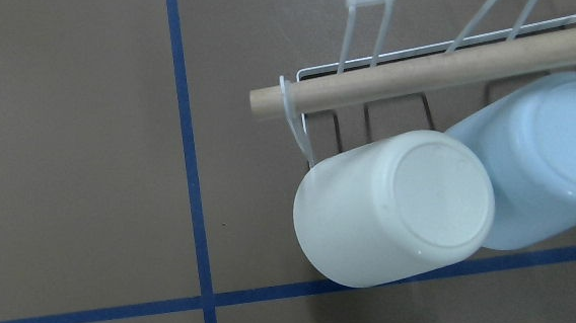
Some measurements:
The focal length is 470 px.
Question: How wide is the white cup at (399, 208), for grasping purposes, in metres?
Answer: 0.061m

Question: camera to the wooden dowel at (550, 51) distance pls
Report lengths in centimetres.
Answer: 17.3cm

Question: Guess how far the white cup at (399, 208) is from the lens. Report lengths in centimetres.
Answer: 18.6cm

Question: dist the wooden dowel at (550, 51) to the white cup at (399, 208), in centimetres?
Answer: 8.0cm

